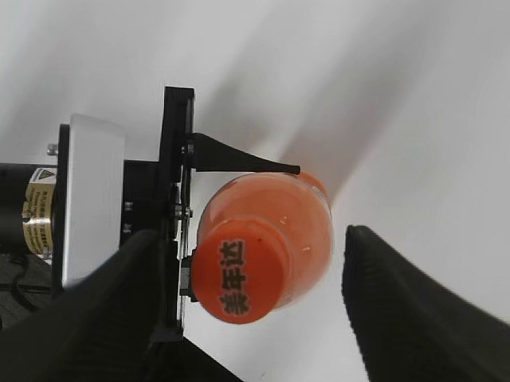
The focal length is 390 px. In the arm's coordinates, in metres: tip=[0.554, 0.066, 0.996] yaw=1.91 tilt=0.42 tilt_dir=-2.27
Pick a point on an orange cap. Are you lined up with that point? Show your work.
Orange cap: pixel (240, 263)
Spot straight below the gripper: (253, 258)
Gap right in the picture ~ -0.002 m
Gap up in the picture ~ 0.000 m
Picture right, in the arm's axes = (cos(yaw), sin(yaw)) = (cos(1.91), sin(1.91)) = (-0.333, 0.943)
Picture up, in the arm's axes = (-sin(yaw), cos(yaw)) = (-0.943, -0.333)
Move = gap right * picture right + gap up * picture up = -0.002 * (-0.333, 0.943) + 0.000 * (-0.943, -0.333) = (0.001, -0.002) m
New position = tip + move = (0.554, 0.066) + (0.001, -0.002) = (0.555, 0.064) m
Length of the move = sqrt(0.001**2 + (-0.002)**2) = 0.002 m
Lined up (within 0.02 m)? 0.002 < 0.02, so yes
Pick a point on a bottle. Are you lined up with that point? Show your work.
Bottle: pixel (263, 252)
Spot straight below the gripper: (253, 258)
Gap right in the picture ~ 0.004 m
Gap up in the picture ~ 0.003 m
Picture right, in the arm's axes = (cos(yaw), sin(yaw)) = (cos(1.91), sin(1.91)) = (-0.333, 0.943)
Picture up, in the arm's axes = (-sin(yaw), cos(yaw)) = (-0.943, -0.333)
Move = gap right * picture right + gap up * picture up = 0.004 * (-0.333, 0.943) + 0.003 * (-0.943, -0.333) = (-0.004, 0.003) m
New position = tip + move = (0.554, 0.066) + (-0.004, 0.003) = (0.550, 0.069) m
Length of the move = sqrt((-0.004)**2 + 0.003**2) = 0.005 m
Lined up (within 0.02 m)? 0.005 < 0.02, so yes
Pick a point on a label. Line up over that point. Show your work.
Label: pixel (36, 214)
Spot straight below the gripper: (253, 258)
Gap right in the picture ~ -0.144 m
Gap up in the picture ~ -0.003 m
Picture right, in the arm's axes = (cos(yaw), sin(yaw)) = (cos(1.91), sin(1.91)) = (-0.333, 0.943)
Picture up, in the arm's axes = (-sin(yaw), cos(yaw)) = (-0.943, -0.333)
Move = gap right * picture right + gap up * picture up = -0.144 * (-0.333, 0.943) + (-0.003) * (-0.943, -0.333) = (0.051, -0.135) m
New position = tip + move = (0.554, 0.066) + (0.051, -0.135) = (0.605, -0.069) m
Length of the move = sqrt(0.051**2 + (-0.135)**2) = 0.144 m
Lined up already (within 0.02 m)? 0.144 >= 0.02, so no
